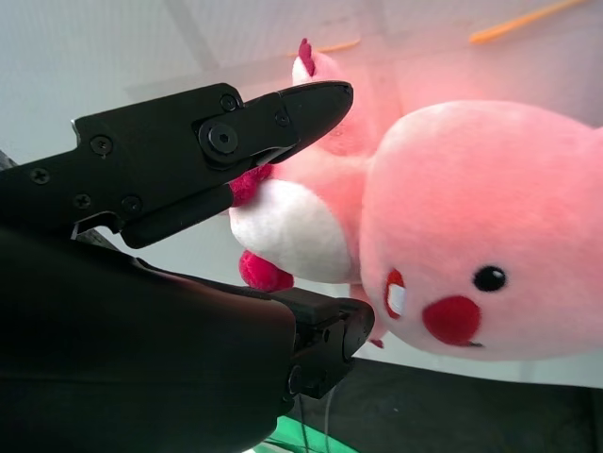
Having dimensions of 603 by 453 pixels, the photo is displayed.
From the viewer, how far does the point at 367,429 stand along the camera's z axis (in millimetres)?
768

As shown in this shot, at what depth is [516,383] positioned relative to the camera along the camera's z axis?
0.70 metres

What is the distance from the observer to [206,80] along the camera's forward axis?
206 millimetres

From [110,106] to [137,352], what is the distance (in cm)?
23.2

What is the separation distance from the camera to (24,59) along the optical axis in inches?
9.08

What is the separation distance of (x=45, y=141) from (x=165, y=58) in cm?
16.3

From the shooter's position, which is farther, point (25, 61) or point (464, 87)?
point (25, 61)

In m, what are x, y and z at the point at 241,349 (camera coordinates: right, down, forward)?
(-0.012, 0.024, 0.074)

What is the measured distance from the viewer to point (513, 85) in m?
0.16

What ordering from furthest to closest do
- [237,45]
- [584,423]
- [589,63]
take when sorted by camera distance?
[584,423]
[237,45]
[589,63]

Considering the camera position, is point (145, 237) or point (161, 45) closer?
point (145, 237)

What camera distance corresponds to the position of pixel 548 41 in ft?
0.47

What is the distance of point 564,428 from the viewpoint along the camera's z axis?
0.63m

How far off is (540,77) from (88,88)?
252 mm

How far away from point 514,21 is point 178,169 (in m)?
0.14

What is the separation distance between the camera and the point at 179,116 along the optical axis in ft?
0.25

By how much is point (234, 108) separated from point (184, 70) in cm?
14.1

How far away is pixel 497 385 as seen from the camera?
711mm

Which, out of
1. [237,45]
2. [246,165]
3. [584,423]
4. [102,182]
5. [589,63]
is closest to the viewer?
[102,182]

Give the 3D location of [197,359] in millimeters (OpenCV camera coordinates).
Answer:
(-19, 24, 67)

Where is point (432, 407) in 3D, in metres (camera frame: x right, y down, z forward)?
(0.258, 0.356, 0.739)

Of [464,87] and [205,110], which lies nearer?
[205,110]

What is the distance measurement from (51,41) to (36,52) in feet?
0.06
